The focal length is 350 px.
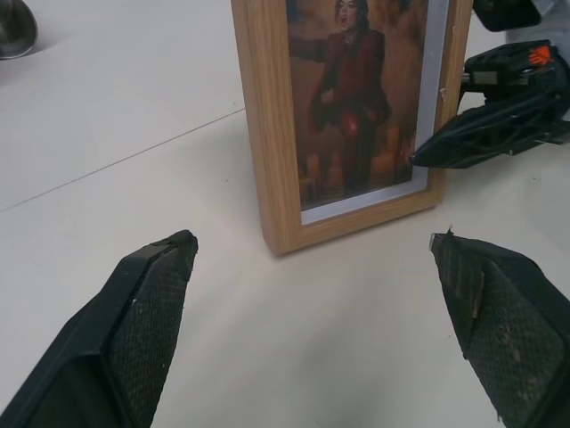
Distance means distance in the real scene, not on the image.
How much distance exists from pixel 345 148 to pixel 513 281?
134 mm

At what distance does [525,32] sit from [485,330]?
21.2 centimetres

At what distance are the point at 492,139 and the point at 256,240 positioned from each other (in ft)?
0.469

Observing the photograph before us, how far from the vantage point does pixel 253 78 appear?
15.4 centimetres

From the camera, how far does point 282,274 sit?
195mm

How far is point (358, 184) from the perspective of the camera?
0.676 ft

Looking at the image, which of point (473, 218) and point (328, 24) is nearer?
point (328, 24)

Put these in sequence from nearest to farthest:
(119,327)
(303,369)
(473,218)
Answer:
1. (119,327)
2. (303,369)
3. (473,218)

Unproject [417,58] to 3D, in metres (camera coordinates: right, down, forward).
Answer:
(0.069, -0.082, 0.183)

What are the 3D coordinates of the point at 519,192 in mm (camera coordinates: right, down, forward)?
(160, -16, 237)

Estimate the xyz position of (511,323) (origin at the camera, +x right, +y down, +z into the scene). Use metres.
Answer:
(0.043, 0.021, 0.066)

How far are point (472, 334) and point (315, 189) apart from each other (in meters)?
0.126

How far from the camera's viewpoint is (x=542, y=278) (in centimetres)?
6.9

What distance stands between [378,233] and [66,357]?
7.23 inches

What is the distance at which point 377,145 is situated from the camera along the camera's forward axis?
19.8cm

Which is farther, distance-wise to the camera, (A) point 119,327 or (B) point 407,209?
(B) point 407,209

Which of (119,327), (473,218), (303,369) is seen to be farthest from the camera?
(473,218)

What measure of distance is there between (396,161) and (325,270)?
77 millimetres

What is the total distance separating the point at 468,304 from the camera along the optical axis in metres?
0.080

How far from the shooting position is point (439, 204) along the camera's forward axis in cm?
22.6

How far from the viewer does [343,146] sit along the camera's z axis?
191 mm

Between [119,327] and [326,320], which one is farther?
[326,320]

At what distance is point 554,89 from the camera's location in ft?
0.595
